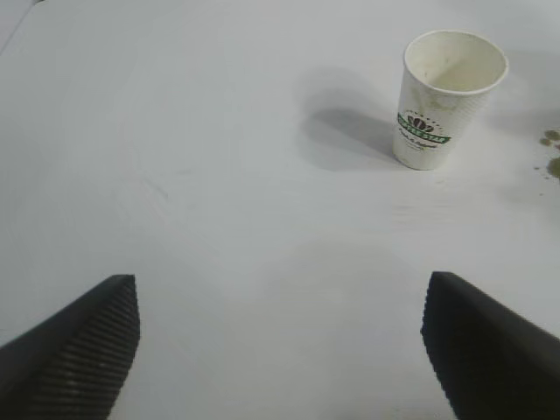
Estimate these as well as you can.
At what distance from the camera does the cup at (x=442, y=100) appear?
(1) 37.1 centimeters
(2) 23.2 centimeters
(1)
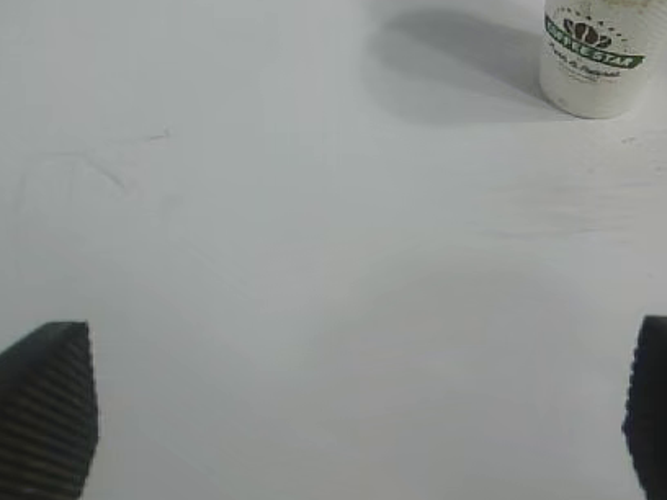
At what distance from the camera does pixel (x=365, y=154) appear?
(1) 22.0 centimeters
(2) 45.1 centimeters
(2)
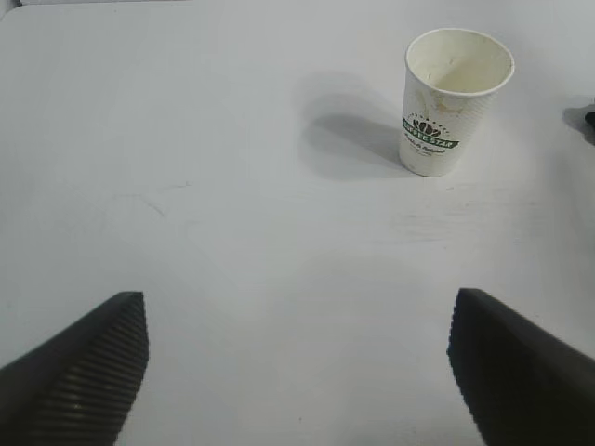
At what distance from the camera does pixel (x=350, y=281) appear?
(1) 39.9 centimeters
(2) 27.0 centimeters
(1)
